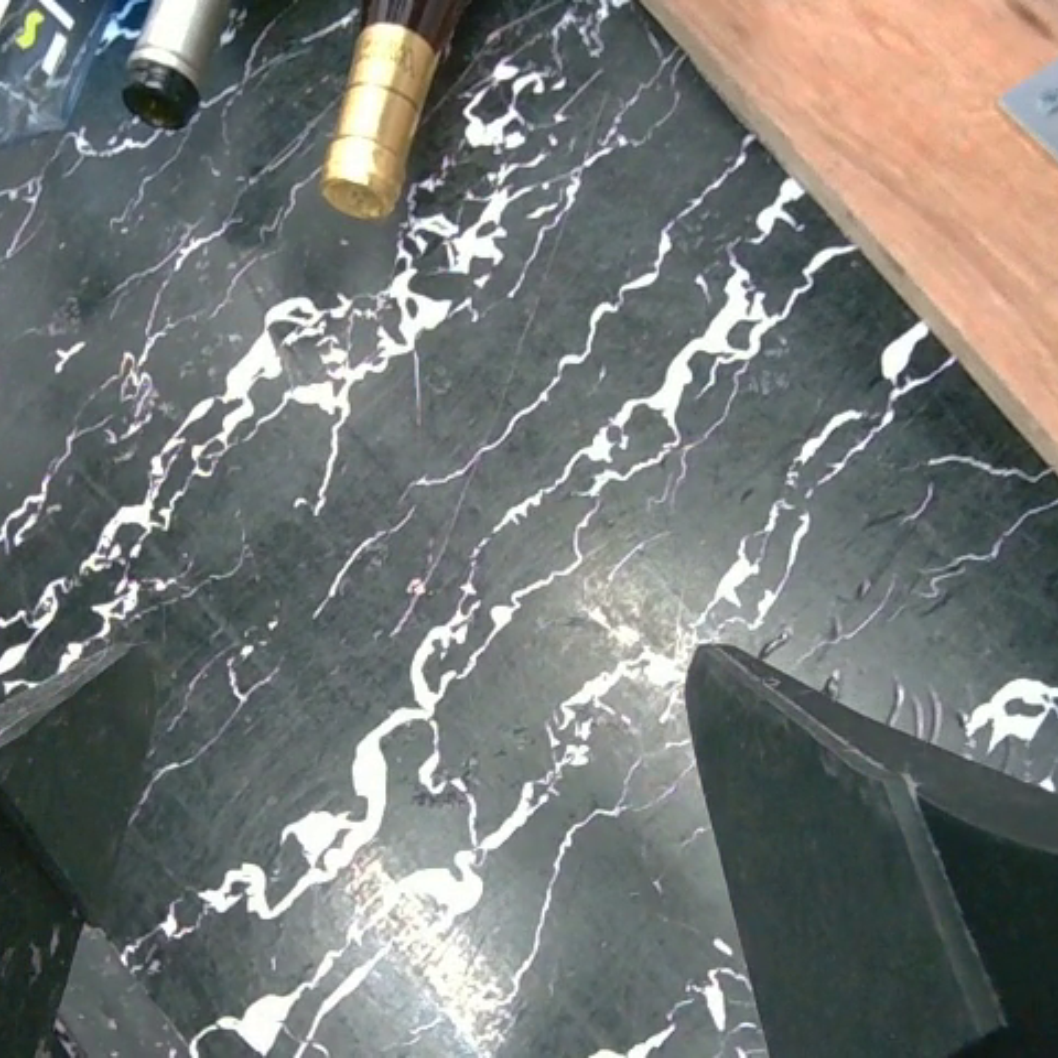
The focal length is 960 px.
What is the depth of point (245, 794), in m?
0.334
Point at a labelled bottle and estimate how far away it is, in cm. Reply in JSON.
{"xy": [166, 67], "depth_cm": 35.3}
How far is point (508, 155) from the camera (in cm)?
38.3
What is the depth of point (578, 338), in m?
0.355
